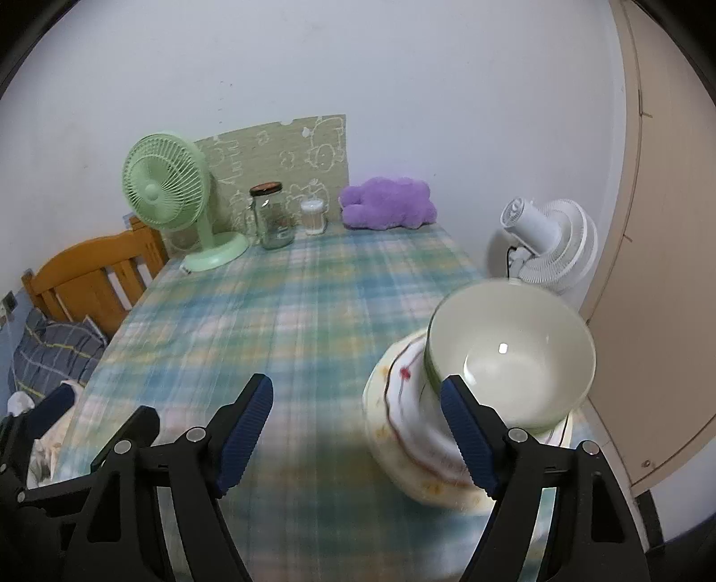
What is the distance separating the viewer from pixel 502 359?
202 millimetres

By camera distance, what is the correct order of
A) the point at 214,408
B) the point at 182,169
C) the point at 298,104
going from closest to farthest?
the point at 214,408 → the point at 182,169 → the point at 298,104

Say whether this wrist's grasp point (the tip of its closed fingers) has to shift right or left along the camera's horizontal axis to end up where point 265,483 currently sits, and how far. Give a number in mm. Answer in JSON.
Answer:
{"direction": "left", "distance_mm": 84}

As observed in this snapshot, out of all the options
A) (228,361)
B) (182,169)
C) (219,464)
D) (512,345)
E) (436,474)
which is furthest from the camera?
(182,169)

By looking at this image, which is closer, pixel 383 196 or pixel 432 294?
pixel 432 294

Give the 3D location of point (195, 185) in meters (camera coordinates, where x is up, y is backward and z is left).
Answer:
(0.222, -0.409, 0.292)

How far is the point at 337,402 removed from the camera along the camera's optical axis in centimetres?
28.0

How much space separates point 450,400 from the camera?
0.101 m

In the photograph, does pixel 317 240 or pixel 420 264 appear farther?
pixel 317 240

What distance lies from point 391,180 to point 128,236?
0.750m

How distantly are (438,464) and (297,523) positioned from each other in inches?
5.11

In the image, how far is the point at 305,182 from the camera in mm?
629

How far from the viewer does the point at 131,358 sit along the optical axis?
1.092 ft

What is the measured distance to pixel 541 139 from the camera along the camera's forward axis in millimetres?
572

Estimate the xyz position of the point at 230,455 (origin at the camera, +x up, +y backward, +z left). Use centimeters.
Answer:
(-4.5, -6.9, 3.8)

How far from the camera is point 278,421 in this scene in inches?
10.34

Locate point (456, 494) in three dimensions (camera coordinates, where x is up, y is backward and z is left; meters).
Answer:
(-0.136, -0.156, -0.073)

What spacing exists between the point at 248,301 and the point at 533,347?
405mm

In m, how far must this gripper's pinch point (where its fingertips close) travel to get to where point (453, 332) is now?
0.097

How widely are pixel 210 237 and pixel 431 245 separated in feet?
1.638

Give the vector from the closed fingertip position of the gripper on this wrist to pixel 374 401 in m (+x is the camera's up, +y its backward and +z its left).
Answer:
(-0.047, -0.103, -0.016)

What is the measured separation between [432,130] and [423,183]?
150mm

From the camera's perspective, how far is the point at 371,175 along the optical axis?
63.5cm

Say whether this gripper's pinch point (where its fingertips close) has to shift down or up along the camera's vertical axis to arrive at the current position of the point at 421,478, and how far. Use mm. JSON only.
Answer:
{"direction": "down", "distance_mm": 90}

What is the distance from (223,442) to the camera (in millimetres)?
69

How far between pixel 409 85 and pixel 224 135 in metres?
0.462

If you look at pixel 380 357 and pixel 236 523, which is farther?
pixel 380 357
